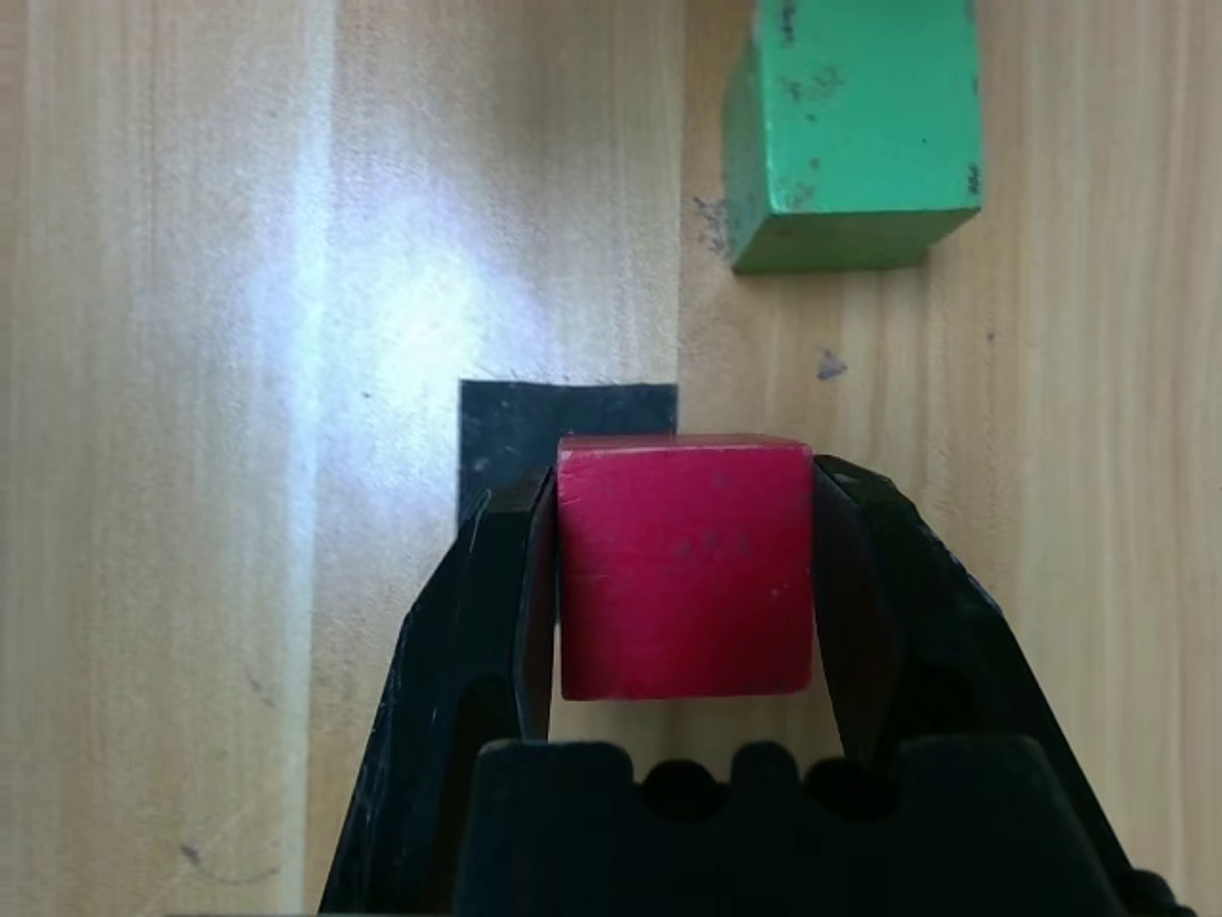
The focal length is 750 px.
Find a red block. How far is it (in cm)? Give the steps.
Position in the image: (684, 530)
Edges: (685, 438), (685, 696)
Span in the image = 696 - 438 = 258 px
Actual span ≈ 4.0 cm
Distance from the camera = focal length * actual span / span in the image = 750 * 4.0 / 258 = 11.6 cm
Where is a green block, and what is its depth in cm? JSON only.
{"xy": [850, 119], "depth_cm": 13.1}
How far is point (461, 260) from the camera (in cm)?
16.6
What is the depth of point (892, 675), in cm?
8.1
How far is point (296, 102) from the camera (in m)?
0.166
